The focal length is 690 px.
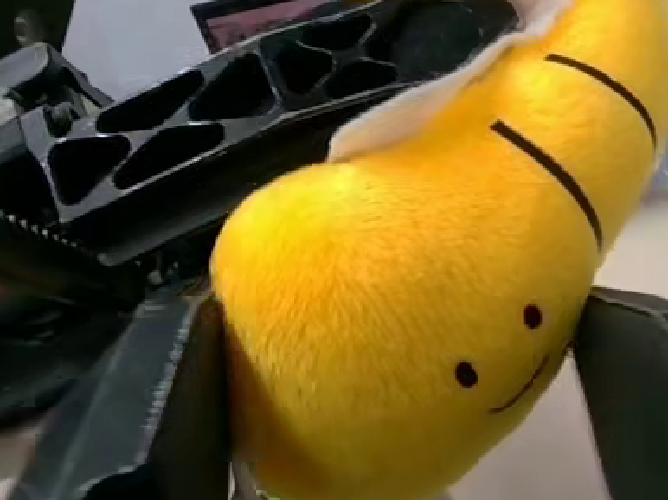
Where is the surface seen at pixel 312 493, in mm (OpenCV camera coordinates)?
(-3, 32, 88)

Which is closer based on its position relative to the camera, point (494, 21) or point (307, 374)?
point (307, 374)

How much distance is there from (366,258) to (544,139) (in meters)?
0.031

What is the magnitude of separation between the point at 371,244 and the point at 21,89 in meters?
0.068

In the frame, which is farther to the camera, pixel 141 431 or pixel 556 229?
pixel 556 229

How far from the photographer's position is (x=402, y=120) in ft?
0.303

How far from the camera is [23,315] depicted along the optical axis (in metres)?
0.094

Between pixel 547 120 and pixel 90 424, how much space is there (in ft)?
0.225

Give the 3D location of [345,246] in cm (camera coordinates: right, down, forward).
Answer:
(0.1, 0.0, 8.3)

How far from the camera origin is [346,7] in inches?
4.11

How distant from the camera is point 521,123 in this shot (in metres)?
0.093

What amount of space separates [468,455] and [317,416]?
0.022m

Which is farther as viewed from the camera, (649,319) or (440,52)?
(440,52)

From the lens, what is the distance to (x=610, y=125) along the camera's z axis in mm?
95

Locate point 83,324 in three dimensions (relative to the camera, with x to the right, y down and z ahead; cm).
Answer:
(-3.5, 1.0, 9.6)

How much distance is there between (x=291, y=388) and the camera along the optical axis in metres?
0.083

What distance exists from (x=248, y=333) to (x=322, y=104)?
0.110 ft

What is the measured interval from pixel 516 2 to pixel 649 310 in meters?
0.054

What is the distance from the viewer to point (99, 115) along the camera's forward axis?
10.3 cm

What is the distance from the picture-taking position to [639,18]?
0.338ft

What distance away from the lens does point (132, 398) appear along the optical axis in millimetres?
68
